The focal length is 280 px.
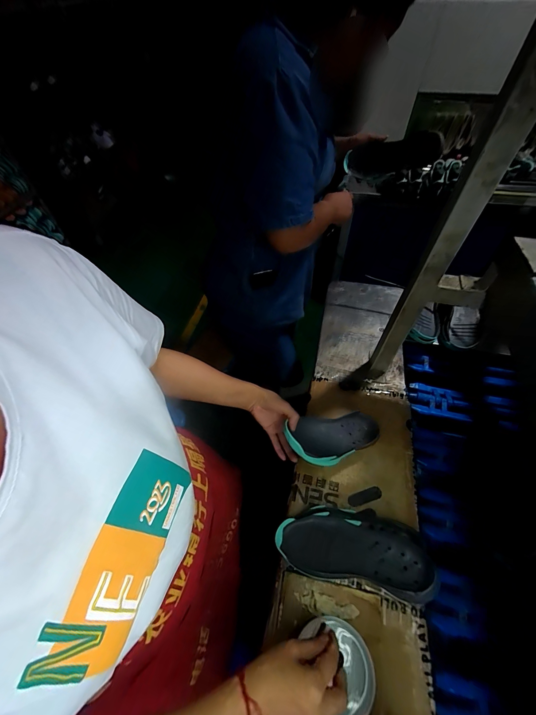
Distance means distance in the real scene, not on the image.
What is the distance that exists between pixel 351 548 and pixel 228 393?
0.343 m

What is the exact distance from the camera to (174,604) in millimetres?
355

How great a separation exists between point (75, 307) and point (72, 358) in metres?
0.038

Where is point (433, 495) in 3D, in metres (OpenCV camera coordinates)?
(0.362, 0.302, 0.608)

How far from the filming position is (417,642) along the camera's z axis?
0.446 metres

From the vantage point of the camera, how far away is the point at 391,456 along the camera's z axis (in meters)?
0.610

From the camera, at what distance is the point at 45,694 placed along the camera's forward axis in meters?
0.156

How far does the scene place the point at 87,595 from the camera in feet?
0.604

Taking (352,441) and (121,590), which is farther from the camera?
(352,441)

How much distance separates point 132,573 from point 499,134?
57.0 cm

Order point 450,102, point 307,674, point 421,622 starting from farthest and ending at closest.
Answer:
1. point 450,102
2. point 421,622
3. point 307,674

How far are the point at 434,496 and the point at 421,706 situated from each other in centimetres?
32.0

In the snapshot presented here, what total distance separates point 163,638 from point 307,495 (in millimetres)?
315

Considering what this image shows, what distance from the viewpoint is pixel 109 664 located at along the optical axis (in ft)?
0.619

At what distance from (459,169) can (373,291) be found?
0.755m

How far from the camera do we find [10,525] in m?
0.150

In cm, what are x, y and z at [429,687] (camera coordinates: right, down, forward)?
(24.3, 49.6, 41.8)

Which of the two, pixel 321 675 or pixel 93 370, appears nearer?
pixel 93 370

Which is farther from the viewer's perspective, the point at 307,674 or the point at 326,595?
the point at 326,595

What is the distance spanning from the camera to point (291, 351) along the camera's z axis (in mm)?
952

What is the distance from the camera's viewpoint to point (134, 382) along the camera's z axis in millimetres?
239

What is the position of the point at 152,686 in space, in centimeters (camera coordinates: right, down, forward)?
(-14.7, 41.7, 35.2)

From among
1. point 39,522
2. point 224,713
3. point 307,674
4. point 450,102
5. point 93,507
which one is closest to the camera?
point 39,522
